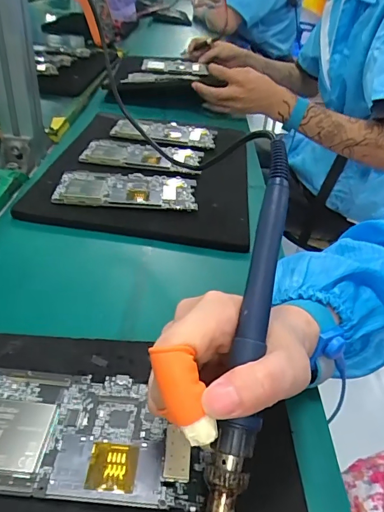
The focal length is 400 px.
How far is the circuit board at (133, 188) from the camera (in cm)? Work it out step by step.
Edge pixels: (56, 187), (193, 194)
Actual size ≈ 15.8 cm
Apparent size = √((193 - 56)² + (194 - 187)²) = 137 px
Depth = focal length × actual size / apparent size = 400 × 15.8 / 137 = 46.1 cm
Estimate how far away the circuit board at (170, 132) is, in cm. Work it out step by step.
Edge pixels: (114, 125), (215, 139)
Actual size ≈ 15.5 cm
Apparent size = √((215 - 114)² + (139 - 125)²) = 102 px
Depth = focal length × actual size / apparent size = 400 × 15.5 / 102 = 60.8 cm
